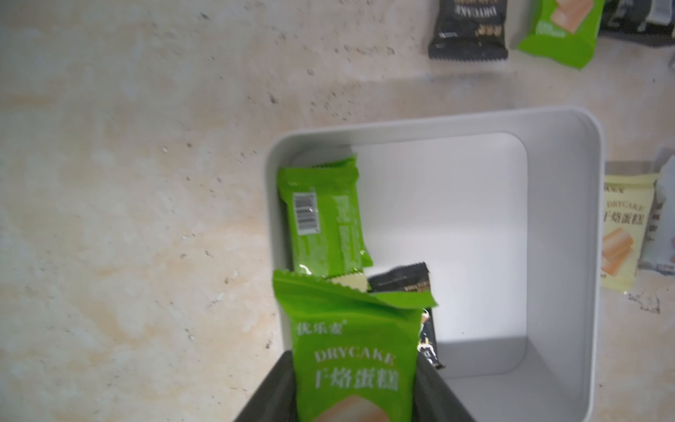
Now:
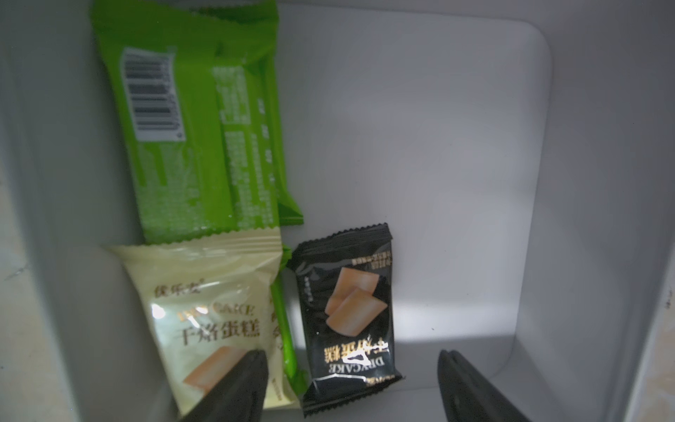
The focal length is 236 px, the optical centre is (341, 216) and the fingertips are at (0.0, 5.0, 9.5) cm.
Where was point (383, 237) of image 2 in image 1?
[423, 271]
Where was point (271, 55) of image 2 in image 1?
[355, 181]
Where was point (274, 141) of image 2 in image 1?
[359, 226]
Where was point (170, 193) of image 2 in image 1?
[311, 258]
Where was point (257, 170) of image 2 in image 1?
[353, 243]
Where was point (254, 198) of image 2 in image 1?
[352, 257]
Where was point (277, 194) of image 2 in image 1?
[362, 253]
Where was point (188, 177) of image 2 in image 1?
[320, 250]
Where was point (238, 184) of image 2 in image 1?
[344, 251]
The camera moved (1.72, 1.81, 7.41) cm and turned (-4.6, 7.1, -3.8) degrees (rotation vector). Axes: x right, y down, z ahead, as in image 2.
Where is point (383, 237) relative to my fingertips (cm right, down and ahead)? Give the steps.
Match in image 1: (423, 271)
Lens distortion: small, but non-square pixels can throw off triangulation
Depth by eye: about 10.8 cm
Right of the camera = (x - centre x) * depth / focal length = (383 - 341) * 10.8 / 236 = 1.9 cm
Down from the camera = (y - centre y) * depth / focal length = (237 - 216) * 10.8 / 236 = 1.0 cm
Offset = (right, down, depth) - fingertips = (1.9, 1.0, 10.8) - (0.0, 5.0, 9.5) = (1.9, -4.0, 1.3) cm
Would closing now pinch that exact spot? no
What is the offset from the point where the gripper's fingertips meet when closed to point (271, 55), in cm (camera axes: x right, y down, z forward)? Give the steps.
Match in image 1: (355, 181)
Lens distortion: small
Without the rotation = (355, 181) rotated by (4.6, -7.1, 3.8) degrees = (329, 161)
Disparity in y = 161 - 55 = 106 px
Pixels from centre = 161 - 216 = -55 px
Depth = (focal length * move down - pixels from centre * move ahead) / disparity = (236 * 1.81 - (-55) * 7.41) / 106 = (427.16 - (-407.55)) / 106 = 834.71 / 106 = 7.9 cm
Right of the camera: about -2.3 cm
Down from the camera: about -5.0 cm
Offset = (right, down, depth) - fingertips = (-2.3, -5.0, 7.9) - (0.0, 5.0, 9.5) = (-2.3, -10.0, -1.6) cm
Would closing now pinch that exact spot? no
